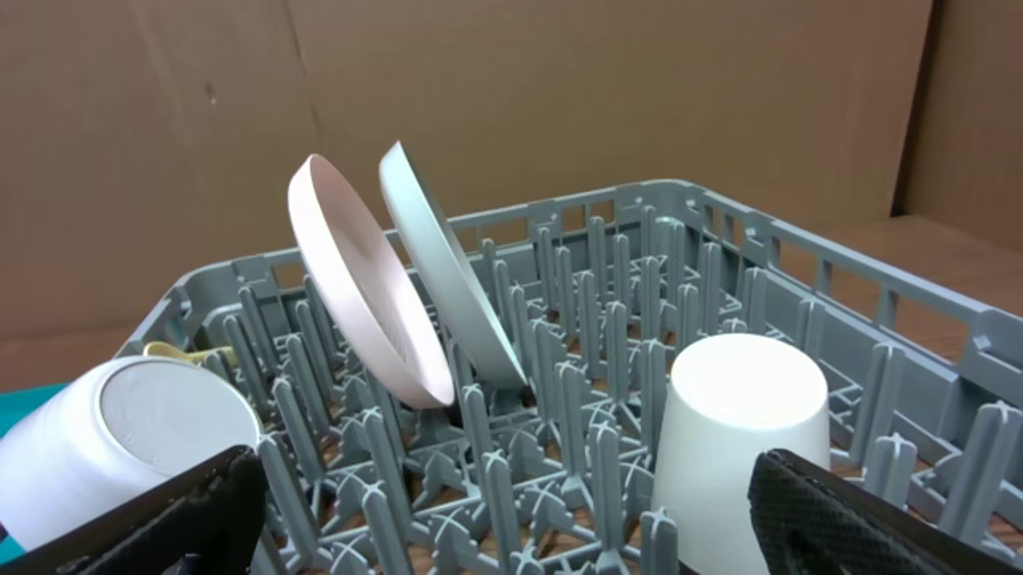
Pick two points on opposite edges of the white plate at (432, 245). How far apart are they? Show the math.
True size ≈ 15.1 cm
Edges: (387, 154), (503, 385)
Size in pixels = √((503 - 387)² + (385 - 154)²) = 258 px
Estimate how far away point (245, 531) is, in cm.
8.8
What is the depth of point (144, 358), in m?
0.276
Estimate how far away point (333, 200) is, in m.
0.346
